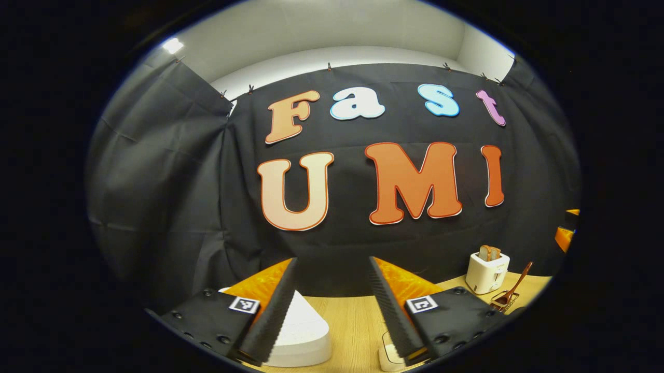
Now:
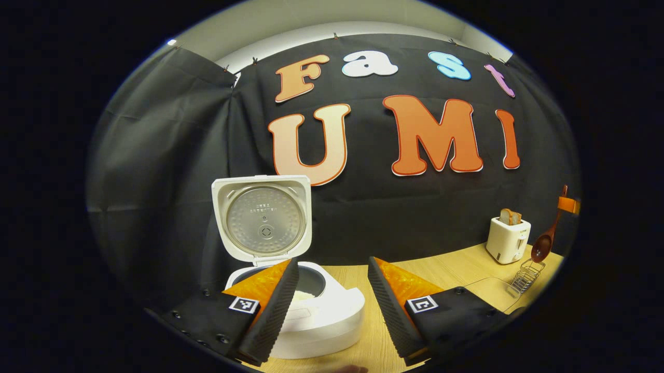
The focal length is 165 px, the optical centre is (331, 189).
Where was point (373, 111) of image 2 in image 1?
[355, 160]
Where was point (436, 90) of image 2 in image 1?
[420, 132]
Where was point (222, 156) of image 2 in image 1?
[214, 191]
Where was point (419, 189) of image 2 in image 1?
[396, 235]
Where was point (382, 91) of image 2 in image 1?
[366, 137]
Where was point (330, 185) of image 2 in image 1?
[312, 231]
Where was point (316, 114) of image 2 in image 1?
[302, 161]
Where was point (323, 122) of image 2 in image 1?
[307, 170]
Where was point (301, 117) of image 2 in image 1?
[287, 163]
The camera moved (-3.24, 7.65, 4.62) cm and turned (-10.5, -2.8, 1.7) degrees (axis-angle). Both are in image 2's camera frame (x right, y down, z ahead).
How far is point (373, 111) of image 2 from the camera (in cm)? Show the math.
Same point in image 1: (355, 160)
Lens distortion: too large to triangulate
Depth ≈ 47.9 cm
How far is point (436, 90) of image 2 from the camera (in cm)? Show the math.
Same point in image 1: (420, 132)
Lens distortion: too large to triangulate
Depth ≈ 42.0 cm
